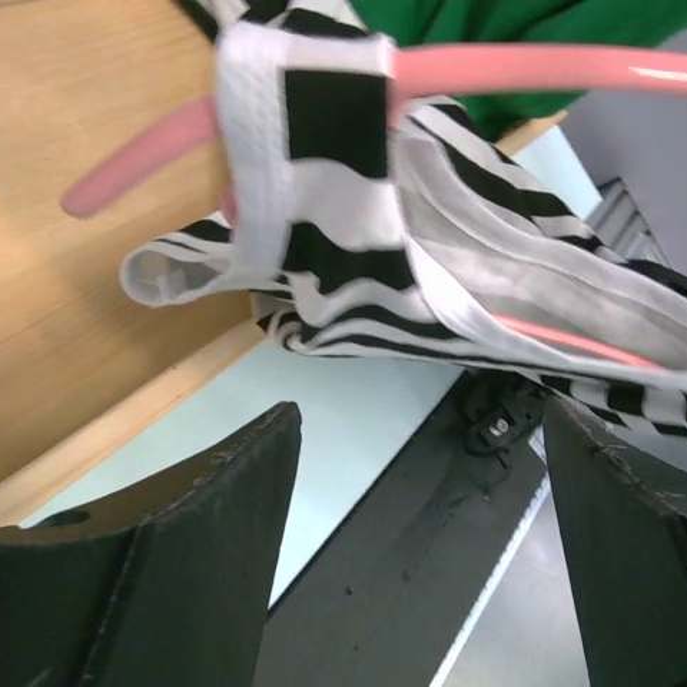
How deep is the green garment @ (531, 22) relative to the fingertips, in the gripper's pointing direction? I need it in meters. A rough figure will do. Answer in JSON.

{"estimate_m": 0.37}

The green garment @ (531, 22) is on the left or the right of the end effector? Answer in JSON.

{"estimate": "right"}

